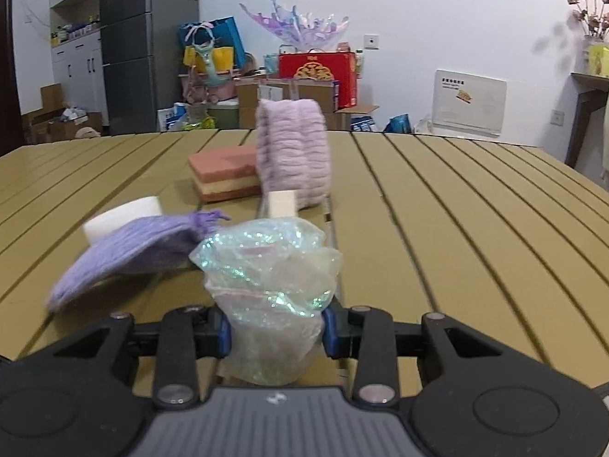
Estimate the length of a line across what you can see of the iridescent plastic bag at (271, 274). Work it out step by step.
Physical span: about 5.8 cm
Opposite edges: (254, 220), (302, 372)
Span in the image = sqrt((302 - 254)^2 + (372 - 220)^2) = 159 px
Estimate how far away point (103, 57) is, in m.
2.052
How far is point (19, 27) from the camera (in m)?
2.241
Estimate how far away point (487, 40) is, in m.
1.500
